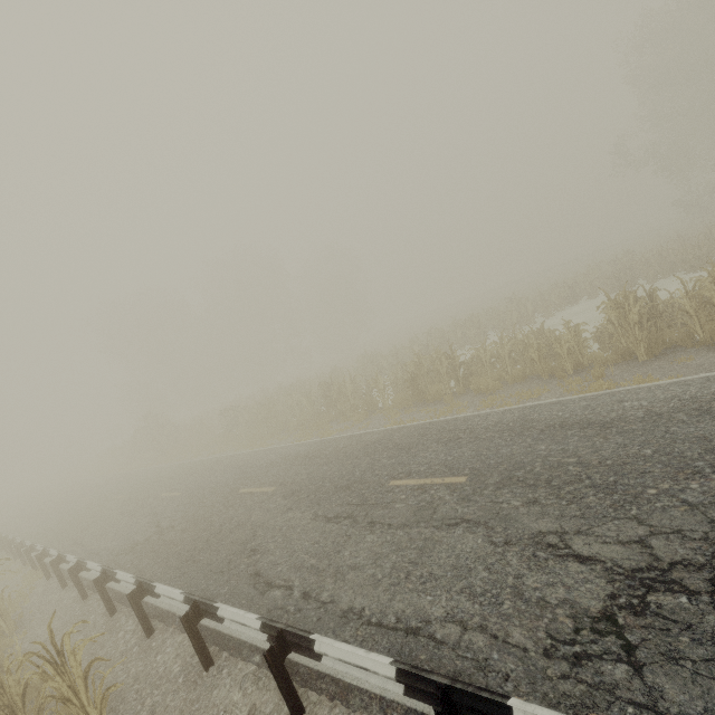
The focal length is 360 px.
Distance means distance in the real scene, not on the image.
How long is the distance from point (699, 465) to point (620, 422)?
5.98ft

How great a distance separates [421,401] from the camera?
1390 centimetres

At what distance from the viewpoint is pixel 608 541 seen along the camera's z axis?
4.21 metres

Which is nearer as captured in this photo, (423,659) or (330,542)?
(423,659)

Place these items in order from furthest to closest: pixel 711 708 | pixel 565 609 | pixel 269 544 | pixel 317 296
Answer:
pixel 317 296 → pixel 269 544 → pixel 565 609 → pixel 711 708

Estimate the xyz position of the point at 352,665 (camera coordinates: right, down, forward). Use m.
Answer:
(-0.05, 2.90, 3.37)

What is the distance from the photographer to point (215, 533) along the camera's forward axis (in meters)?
8.96

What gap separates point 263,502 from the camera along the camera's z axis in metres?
9.62

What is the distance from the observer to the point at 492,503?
573cm

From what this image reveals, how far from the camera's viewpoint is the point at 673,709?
2.67m

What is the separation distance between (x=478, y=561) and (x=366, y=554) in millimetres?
1862

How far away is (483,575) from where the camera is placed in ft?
14.7

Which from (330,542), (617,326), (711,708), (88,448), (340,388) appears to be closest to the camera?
(711,708)

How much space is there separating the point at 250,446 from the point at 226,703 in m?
14.2

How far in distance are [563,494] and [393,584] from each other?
2.79 meters

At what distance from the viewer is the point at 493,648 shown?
3.62 meters

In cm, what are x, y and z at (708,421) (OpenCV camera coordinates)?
(548, 100, 557)

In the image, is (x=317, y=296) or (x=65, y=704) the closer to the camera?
(x=65, y=704)

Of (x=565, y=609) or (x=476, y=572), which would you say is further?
(x=476, y=572)

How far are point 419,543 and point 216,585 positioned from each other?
409 centimetres

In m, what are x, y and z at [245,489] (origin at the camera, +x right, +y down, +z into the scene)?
(-3.51, 4.14, 11.17)

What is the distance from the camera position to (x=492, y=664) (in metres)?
3.49
